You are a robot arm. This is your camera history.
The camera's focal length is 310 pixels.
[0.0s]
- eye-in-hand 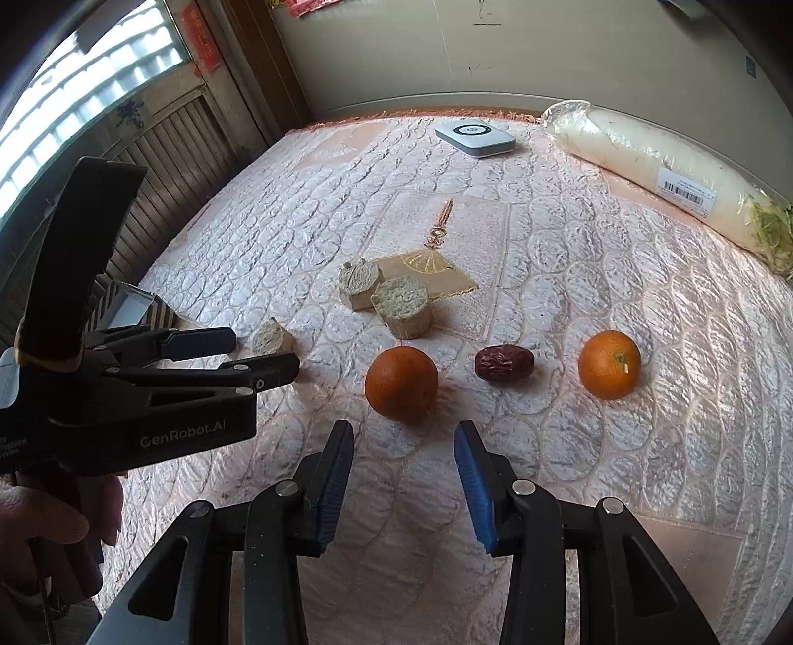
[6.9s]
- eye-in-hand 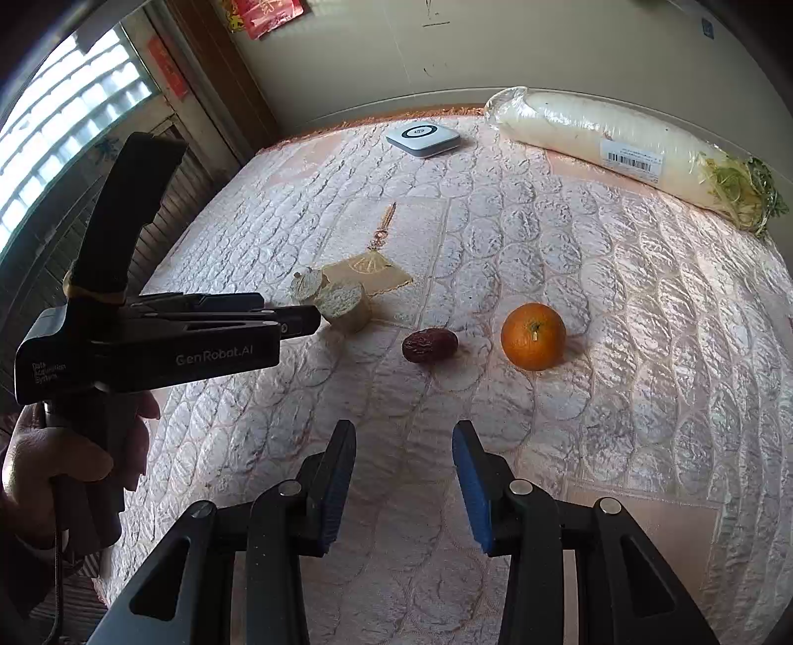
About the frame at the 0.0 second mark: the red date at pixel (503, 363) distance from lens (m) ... 0.135
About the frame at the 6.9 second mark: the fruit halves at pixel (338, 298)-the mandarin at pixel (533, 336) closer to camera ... mandarin
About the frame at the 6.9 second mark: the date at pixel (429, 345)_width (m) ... 0.018
